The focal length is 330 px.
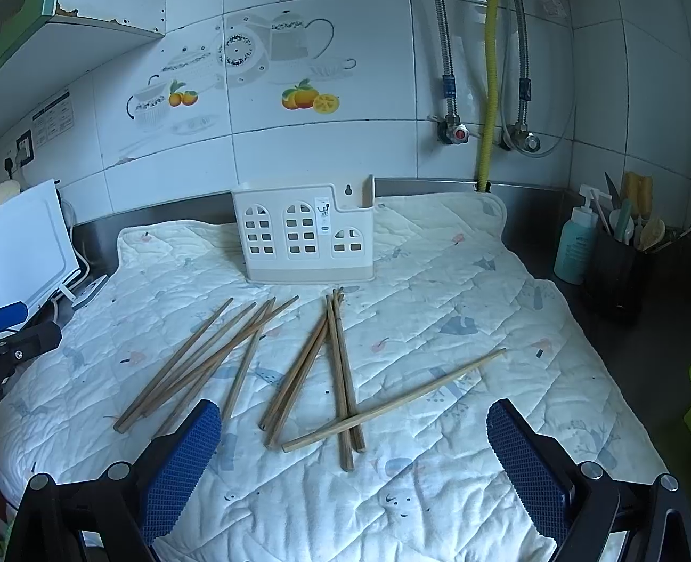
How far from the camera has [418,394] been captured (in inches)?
10.64

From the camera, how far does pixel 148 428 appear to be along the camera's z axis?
246 mm

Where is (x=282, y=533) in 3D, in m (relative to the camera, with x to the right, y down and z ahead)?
(-0.044, 0.166, 0.168)

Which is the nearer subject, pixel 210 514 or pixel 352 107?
pixel 210 514

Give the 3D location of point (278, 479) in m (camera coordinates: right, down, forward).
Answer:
(-0.050, 0.145, 0.206)

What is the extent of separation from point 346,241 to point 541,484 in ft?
1.306

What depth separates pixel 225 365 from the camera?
12.70 inches

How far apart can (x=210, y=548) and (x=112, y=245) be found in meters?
0.711

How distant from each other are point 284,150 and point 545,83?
0.513 m

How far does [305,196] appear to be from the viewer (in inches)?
16.17

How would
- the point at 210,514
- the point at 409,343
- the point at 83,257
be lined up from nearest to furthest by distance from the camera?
the point at 210,514
the point at 409,343
the point at 83,257

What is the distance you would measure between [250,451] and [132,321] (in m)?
0.309

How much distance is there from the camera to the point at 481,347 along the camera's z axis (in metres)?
0.320

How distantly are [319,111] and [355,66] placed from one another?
0.103m

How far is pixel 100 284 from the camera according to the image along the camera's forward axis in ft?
1.655

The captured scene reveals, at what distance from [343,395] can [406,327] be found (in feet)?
0.400

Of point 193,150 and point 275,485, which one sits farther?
point 193,150

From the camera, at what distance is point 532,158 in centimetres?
52.8

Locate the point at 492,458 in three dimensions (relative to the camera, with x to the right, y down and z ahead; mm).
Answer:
(113, 133, 205)

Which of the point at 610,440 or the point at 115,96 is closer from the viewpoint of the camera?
the point at 610,440

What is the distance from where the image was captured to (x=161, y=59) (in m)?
0.453

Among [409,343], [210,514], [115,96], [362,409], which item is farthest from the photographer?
[115,96]

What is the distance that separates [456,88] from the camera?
484mm
